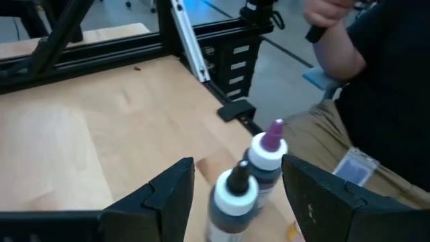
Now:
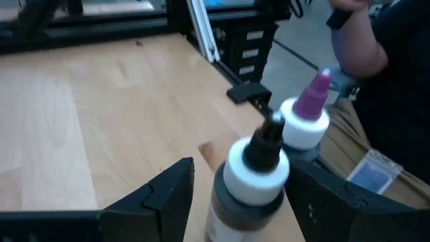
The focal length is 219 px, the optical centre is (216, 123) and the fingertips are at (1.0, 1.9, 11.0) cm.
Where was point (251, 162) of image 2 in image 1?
[231, 189]
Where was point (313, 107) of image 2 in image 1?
[273, 143]
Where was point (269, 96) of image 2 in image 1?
[253, 111]
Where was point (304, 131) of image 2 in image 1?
[269, 159]
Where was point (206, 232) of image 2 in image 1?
[205, 233]
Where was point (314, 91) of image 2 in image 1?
[273, 134]
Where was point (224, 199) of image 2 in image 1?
[215, 212]
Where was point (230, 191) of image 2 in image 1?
[218, 207]
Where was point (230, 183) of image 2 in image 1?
[218, 201]
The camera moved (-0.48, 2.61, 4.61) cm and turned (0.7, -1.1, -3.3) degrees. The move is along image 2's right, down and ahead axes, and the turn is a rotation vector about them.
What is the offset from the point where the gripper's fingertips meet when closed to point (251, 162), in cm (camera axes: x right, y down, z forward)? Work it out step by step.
Same point in image 1: (231, 189)
Lens distortion: small
Without the rotation = (231, 189) rotated by (-0.7, 1.1, 3.3) degrees = (231, 193)
Shift in y = 193 - 162 = 31 px
Pixels from centre = 193 - 123 = 70 px
Depth = (focal length * move down - pixels from centre * move ahead) / shift = (219 * 2.61 - 70 * 4.61) / 31 = (571.59 - 322.7) / 31 = 248.89 / 31 = 8.0 cm
Right of the camera = (x - centre x) * depth / focal length = (251 - 216) * 8.0 / 219 = 1.3 cm
Down from the camera = (y - centre y) * depth / focal length = (162 - 123) * 8.0 / 219 = 1.4 cm
From the fingertips = (right, down, depth) - fingertips = (1.3, 1.4, 8.0) - (1.0, 1.9, 11.0) = (0.3, -0.5, -3.0) cm
If I closed now, would that point be between the fingertips? maybe
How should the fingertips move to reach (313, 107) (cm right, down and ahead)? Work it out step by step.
Same point in image 1: (273, 143)
Lens distortion: small
Without the rotation = (273, 143) rotated by (-0.7, 1.1, 3.3) degrees = (276, 149)
Shift in y = 149 - 107 = 42 px
Pixels from centre = 149 - 123 = 26 px
Depth = (focal length * move down - pixels from centre * move ahead) / shift = (219 * 2.61 - 26 * 4.61) / 42 = (571.59 - 119.86) / 42 = 451.73 / 42 = 10.8 cm
Right of the camera = (x - centre x) * depth / focal length = (313 - 216) * 10.8 / 219 = 4.8 cm
Down from the camera = (y - centre y) * depth / focal length = (107 - 123) * 10.8 / 219 = -0.8 cm
From the fingertips = (right, down, depth) - fingertips = (4.8, -0.8, 10.8) - (1.0, 1.9, 11.0) = (3.8, -2.7, -0.2) cm
If I closed now, would that point be between the fingertips? no
